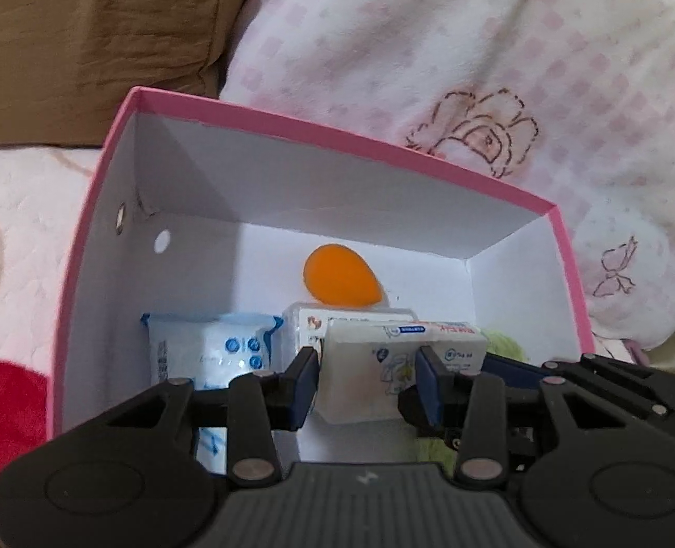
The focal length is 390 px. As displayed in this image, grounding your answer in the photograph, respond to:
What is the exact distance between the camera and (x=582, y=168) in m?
0.278

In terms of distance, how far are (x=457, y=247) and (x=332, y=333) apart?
20.1 cm

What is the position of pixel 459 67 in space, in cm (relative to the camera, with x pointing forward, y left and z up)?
(22.4, -8.0, 13.8)

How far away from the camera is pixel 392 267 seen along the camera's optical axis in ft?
1.005

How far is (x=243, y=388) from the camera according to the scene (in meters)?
0.094

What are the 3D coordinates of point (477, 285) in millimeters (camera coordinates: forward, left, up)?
(327, -123, -10)

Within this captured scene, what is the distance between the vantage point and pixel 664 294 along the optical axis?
334 mm

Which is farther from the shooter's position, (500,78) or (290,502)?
(500,78)

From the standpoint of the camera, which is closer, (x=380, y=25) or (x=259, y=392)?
(x=259, y=392)

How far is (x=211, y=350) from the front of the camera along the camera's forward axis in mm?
201

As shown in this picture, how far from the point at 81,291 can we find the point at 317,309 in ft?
0.447

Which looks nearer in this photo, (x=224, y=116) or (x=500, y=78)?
(x=224, y=116)

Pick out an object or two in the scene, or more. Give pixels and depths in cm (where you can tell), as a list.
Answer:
- orange ball [337,275]: 24.4 cm
- blue-printed pack [204,355]: 19.9 cm
- open pink box [309,122]
- white pack [355,382]: 14.8 cm

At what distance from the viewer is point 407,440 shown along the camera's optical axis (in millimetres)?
251

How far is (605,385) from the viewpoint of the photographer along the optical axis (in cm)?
14.4

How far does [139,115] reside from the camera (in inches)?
6.29

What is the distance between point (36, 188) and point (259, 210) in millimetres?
166

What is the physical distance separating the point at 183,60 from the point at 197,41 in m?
0.016
